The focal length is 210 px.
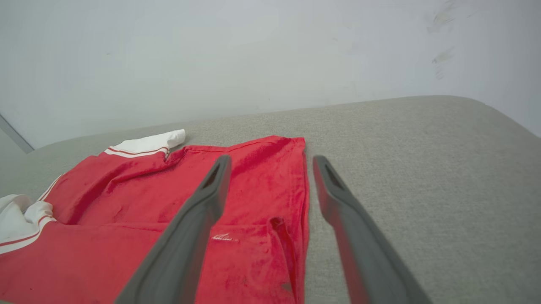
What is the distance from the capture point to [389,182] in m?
0.227

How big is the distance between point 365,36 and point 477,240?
0.456 meters

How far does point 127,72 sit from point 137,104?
3.82 inches

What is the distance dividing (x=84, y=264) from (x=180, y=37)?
50.2 centimetres

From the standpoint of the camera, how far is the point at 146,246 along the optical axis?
0.669ft

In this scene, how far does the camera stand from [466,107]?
1.112ft

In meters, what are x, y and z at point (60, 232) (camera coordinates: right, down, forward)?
(-0.236, 0.096, 0.221)

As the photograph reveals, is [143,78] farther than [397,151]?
Yes

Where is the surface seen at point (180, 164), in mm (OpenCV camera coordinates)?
(-136, 24, 313)

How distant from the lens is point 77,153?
43.0cm

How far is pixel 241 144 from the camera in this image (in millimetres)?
314

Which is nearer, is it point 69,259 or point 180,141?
point 69,259

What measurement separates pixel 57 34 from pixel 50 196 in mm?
507

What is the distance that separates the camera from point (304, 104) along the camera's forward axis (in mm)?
582

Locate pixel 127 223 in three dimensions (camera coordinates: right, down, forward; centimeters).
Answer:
(-16.2, 8.6, 23.1)

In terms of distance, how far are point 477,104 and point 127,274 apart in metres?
0.567

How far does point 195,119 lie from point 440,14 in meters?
0.668

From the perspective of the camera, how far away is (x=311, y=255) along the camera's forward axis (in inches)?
7.07

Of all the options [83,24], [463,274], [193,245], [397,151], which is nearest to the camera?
[193,245]

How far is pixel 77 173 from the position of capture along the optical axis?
33.5 centimetres

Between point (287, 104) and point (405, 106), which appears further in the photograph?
point (287, 104)

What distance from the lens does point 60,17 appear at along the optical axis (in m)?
0.504

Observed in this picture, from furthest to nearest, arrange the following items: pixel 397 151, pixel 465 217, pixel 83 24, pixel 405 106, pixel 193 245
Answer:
pixel 83 24 > pixel 405 106 > pixel 397 151 > pixel 465 217 > pixel 193 245
